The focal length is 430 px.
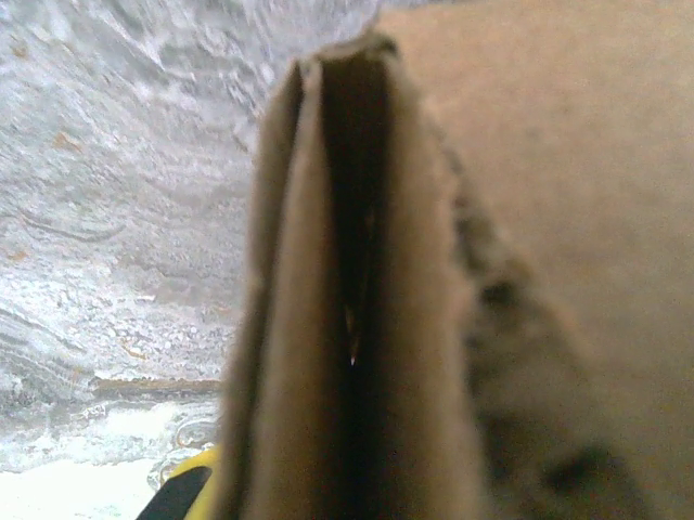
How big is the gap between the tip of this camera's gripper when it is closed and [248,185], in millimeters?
159

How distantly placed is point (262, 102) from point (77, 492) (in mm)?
233

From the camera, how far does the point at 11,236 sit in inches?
8.39

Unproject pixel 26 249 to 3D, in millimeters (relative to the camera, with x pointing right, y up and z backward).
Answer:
(-166, 6, -215)

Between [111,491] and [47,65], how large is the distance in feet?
0.739

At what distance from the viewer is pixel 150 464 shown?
232 mm

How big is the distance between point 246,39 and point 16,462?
25.3 centimetres

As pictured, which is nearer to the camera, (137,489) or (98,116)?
(98,116)

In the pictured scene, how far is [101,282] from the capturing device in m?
0.220

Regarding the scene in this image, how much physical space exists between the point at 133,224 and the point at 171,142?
0.047 m

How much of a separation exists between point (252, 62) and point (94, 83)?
79mm

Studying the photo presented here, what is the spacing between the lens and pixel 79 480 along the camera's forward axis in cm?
22.9

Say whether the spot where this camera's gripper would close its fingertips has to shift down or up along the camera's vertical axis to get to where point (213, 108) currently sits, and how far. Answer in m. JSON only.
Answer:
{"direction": "up", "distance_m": 0.113}

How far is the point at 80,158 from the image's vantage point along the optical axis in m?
0.213

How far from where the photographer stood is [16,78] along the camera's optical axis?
206 mm

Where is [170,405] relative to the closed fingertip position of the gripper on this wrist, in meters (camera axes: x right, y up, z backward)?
(-0.100, -0.044, -0.137)

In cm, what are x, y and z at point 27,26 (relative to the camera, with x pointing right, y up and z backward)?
(-15.7, 11.3, -20.4)

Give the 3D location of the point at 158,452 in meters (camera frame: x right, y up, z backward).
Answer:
(-0.106, -0.106, -0.232)

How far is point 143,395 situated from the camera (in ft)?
0.748

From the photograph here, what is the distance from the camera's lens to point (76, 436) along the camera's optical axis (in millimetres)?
227

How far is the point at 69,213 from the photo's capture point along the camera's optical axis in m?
0.215

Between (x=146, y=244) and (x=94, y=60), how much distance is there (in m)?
0.094
